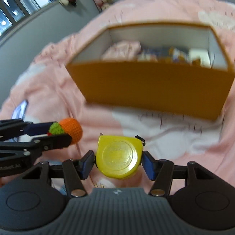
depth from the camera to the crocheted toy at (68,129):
18 cm
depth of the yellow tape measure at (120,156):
13 cm
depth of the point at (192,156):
21 cm
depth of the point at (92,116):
30 cm
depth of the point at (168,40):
32 cm
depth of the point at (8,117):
33 cm
